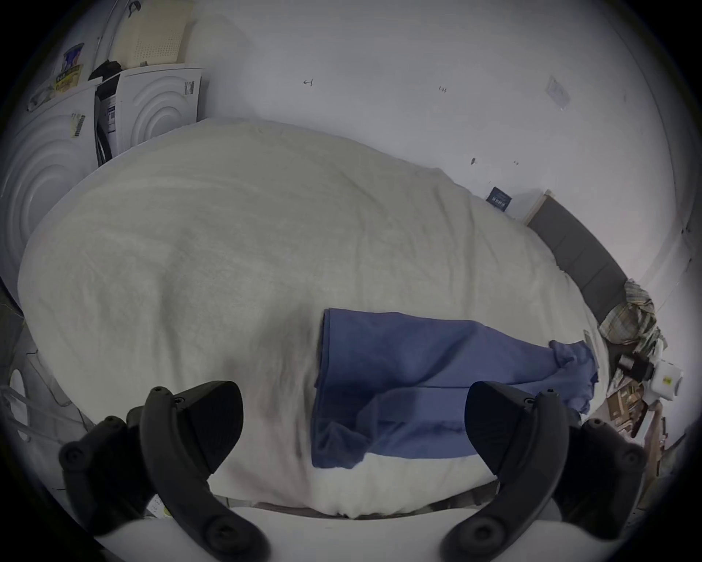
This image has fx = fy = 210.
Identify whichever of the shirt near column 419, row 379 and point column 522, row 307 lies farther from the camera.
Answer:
point column 522, row 307
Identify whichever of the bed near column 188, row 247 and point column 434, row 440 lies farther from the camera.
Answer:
the bed near column 188, row 247
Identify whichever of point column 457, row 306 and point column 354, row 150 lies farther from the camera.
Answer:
point column 354, row 150
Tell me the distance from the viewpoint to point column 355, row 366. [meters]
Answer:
0.177m
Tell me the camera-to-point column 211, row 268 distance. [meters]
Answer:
0.195m
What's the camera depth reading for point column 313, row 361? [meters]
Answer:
0.173m
